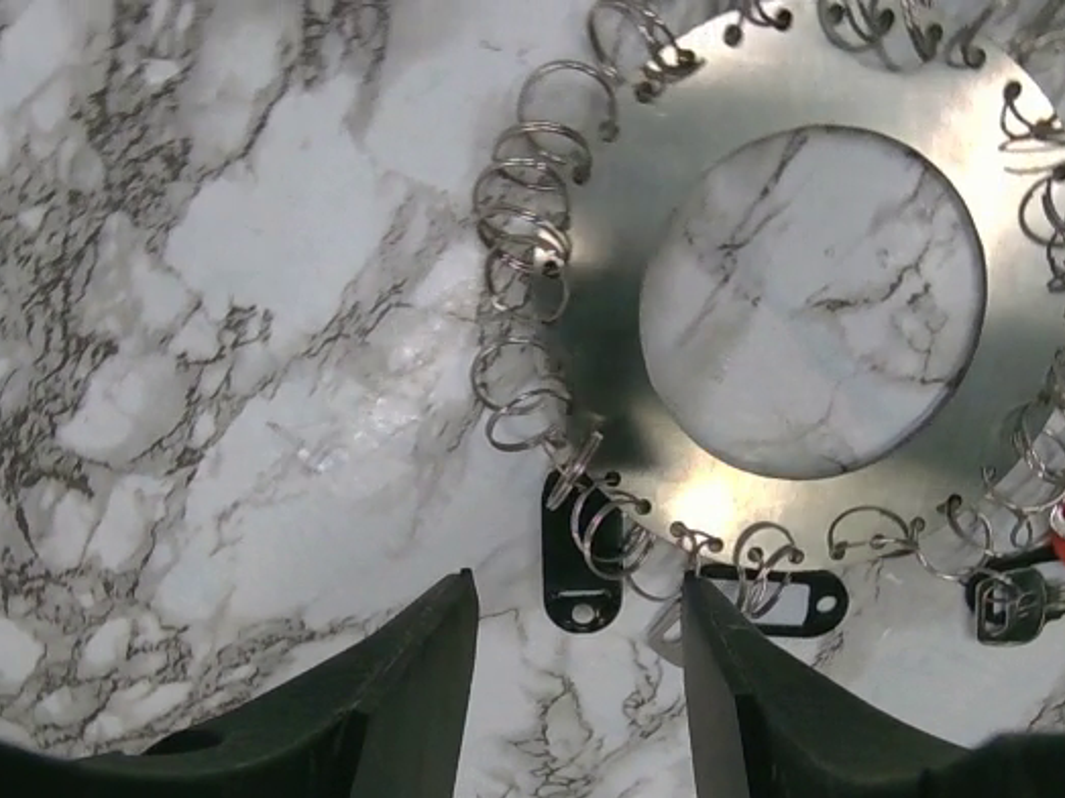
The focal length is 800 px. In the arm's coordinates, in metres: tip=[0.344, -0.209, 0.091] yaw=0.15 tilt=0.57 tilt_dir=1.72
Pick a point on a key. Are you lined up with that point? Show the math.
Key: at (1021, 601)
Where the gripper would land: (587, 490)
Offset right in the picture: about 0.124 m
Offset up in the picture: about -0.034 m
Picture right, in the arm's axes = (cos(yaw), sin(yaw)) = (cos(0.15), sin(0.15)) = (0.989, 0.149)
Picture up, in the arm's axes = (-sin(yaw), cos(yaw)) = (-0.149, 0.989)
Move = offset right * picture right + offset up * picture up = 0.124 * (0.989, 0.149) + (-0.034) * (-0.149, 0.989) = (0.128, -0.015) m
New position = tip + move = (0.344, -0.209) + (0.128, -0.015) = (0.472, -0.224) m
Length of the move = sqrt(0.128^2 + (-0.015)^2) = 0.129 m
Lined up (within 0.02 m)? 0.129 >= 0.02, so no
